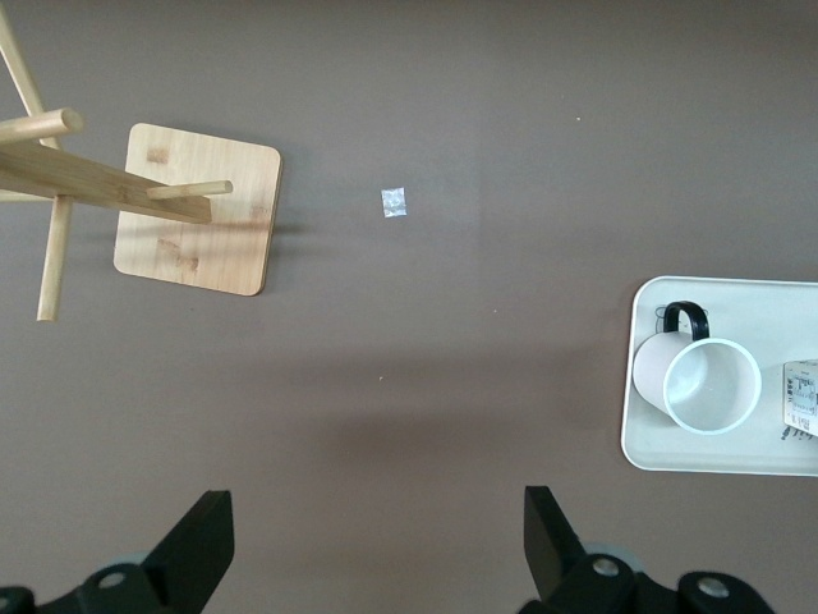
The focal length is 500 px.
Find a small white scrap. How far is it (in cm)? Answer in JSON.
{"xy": [393, 198], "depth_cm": 53.9}
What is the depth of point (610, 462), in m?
0.567
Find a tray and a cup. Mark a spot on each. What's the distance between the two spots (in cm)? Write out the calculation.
Tray: pixel (768, 316), depth ≈ 55.2 cm
Cup: pixel (699, 377), depth ≈ 56.0 cm
Gap across the image ≈ 10.1 cm
Depth gap = 56.0 - 55.2 = 0.8 cm
Total distance = √(gap across the image² + depth gap²) = √(10.1² + 0.8²) = 10.1 cm
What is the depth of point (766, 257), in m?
0.547
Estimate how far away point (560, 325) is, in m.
0.552
